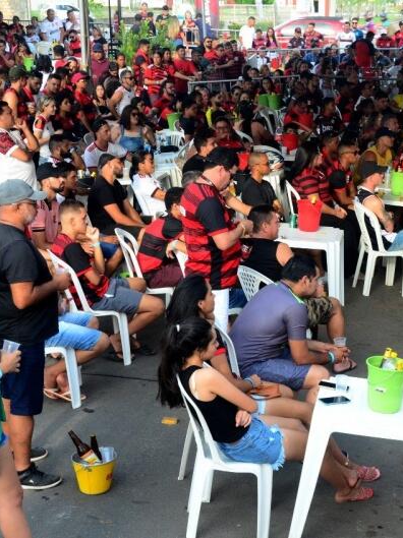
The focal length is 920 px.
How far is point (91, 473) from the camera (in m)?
4.664
